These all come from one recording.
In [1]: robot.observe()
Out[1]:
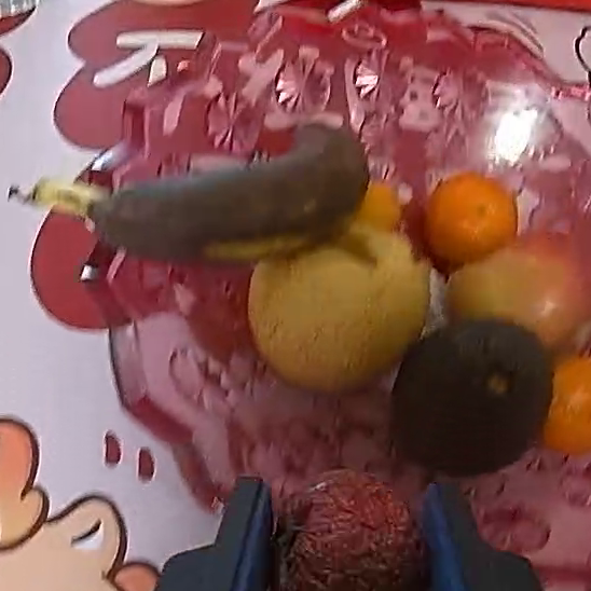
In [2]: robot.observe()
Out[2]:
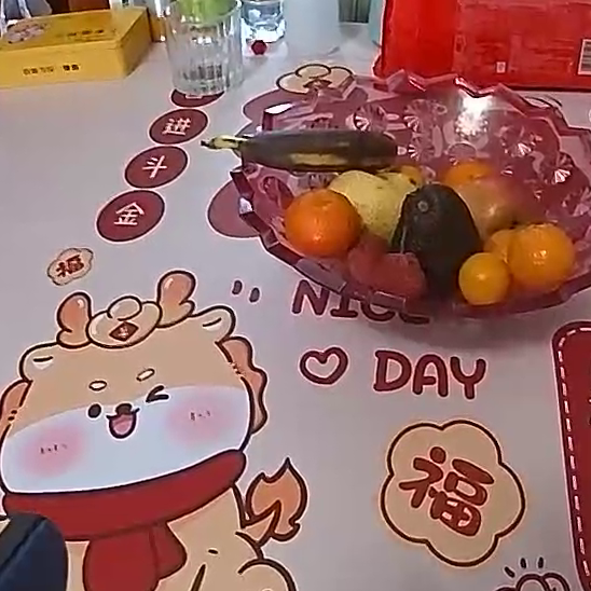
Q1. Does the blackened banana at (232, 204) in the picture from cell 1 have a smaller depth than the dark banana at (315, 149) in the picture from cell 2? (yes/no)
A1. Yes.

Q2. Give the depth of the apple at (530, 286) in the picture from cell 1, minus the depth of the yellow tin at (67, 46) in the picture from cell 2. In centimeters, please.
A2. -39.7 cm.

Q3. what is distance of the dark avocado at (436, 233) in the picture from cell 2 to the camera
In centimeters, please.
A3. ~38.6 cm.

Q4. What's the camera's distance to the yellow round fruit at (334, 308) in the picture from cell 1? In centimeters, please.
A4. ~22.8 cm.

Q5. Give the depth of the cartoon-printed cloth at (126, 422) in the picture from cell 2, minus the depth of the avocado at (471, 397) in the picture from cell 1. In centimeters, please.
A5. 18.6 cm.

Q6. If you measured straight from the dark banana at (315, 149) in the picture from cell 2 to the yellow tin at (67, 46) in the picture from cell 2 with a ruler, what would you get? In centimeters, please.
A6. ~41.7 cm.

